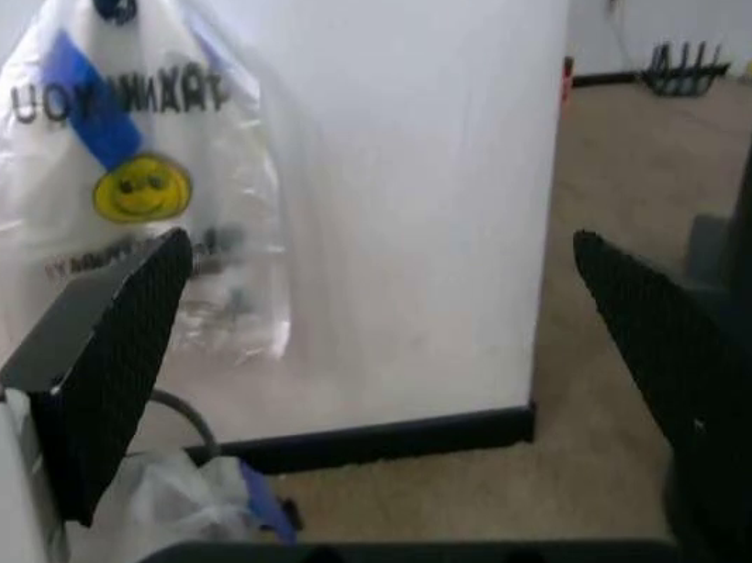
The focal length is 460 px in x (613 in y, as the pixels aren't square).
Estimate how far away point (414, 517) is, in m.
0.619
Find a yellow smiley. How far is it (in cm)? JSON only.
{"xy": [147, 189], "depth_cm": 53.4}
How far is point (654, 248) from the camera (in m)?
1.178
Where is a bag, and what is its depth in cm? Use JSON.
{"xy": [121, 125], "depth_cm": 50.9}
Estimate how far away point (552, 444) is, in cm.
70.1
